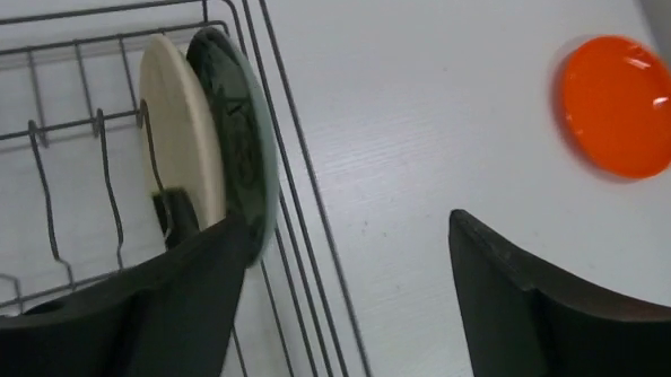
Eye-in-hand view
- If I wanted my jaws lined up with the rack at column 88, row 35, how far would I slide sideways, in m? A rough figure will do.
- 0.21 meters to the left
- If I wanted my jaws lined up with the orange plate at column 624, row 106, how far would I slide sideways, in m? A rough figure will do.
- 0.28 meters to the right
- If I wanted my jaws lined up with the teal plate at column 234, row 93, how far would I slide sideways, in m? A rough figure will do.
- 0.06 meters to the left
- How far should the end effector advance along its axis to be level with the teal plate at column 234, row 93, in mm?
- 95 millimeters
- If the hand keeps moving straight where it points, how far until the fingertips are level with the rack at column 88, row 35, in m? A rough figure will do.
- 0.21 meters
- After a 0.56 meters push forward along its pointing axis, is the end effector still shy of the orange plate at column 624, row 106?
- no
